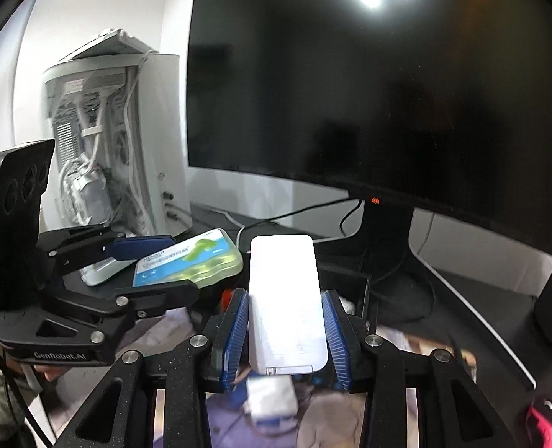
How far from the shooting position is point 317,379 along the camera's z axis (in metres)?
0.187

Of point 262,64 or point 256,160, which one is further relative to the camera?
point 256,160

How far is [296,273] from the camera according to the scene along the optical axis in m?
0.131

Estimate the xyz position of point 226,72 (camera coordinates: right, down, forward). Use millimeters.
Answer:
(-69, -210, 269)

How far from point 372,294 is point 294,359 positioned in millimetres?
264

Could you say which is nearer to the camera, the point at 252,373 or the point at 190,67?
the point at 252,373

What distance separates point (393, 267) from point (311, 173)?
24.3 cm

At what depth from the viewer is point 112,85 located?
0.915 ft

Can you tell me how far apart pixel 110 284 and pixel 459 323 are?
0.590 meters

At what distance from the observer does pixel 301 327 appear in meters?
0.109

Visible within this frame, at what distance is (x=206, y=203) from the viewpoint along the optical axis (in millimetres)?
917

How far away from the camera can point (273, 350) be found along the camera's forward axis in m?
0.105

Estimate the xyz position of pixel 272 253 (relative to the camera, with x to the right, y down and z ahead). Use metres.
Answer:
(-0.002, 0.018, 0.143)

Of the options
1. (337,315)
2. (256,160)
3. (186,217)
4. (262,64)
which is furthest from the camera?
(186,217)

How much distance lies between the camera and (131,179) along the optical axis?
15.36 inches

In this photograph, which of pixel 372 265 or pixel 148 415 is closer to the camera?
pixel 148 415

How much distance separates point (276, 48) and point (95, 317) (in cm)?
30.2

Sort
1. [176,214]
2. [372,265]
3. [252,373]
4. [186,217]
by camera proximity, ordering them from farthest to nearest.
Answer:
[186,217] > [176,214] > [372,265] > [252,373]

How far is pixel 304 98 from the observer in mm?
231

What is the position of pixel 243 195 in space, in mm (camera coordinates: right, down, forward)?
(-112, -99, 801)

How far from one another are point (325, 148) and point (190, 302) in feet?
0.656

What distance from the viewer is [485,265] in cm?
40.7

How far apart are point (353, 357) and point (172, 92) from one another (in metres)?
0.502
